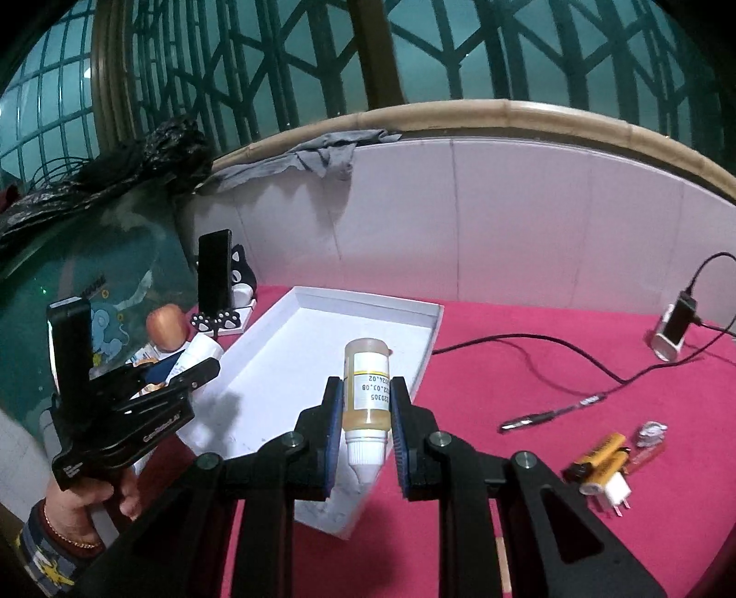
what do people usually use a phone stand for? holding a phone upright
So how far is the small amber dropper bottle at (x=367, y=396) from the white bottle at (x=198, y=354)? roughly 0.186m
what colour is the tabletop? bright pink
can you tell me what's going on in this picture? a black gripper is holding a small bottle over a shallow white box on a table, while a hand on the left holds another black gripper.
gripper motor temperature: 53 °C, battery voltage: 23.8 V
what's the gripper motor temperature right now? 53 °C
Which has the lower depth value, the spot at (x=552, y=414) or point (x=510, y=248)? The spot at (x=552, y=414) is closer.
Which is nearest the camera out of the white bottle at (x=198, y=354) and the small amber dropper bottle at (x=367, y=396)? The small amber dropper bottle, it seems.
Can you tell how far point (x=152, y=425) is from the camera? Maybe 0.132m.
